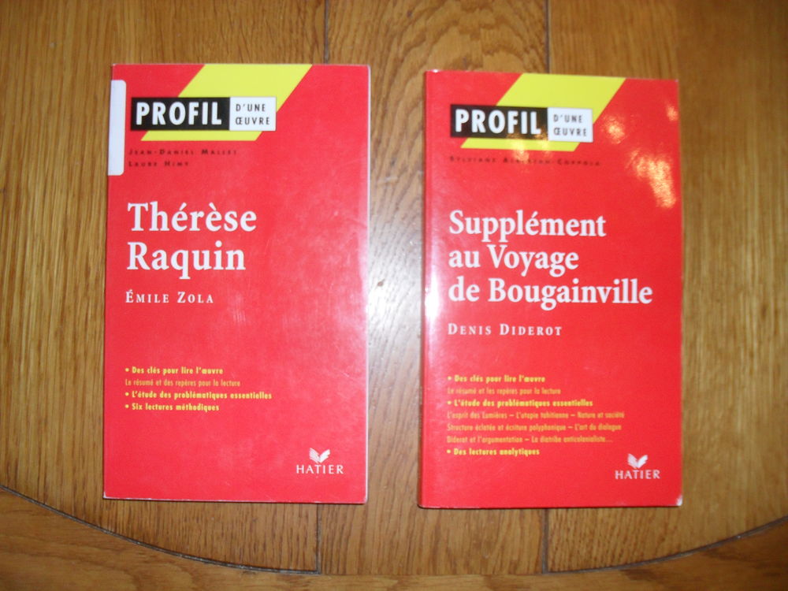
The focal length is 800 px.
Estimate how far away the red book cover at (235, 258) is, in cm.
33.2
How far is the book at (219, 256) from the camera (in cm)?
33.2
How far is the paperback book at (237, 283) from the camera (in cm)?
33.2
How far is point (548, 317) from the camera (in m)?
0.331
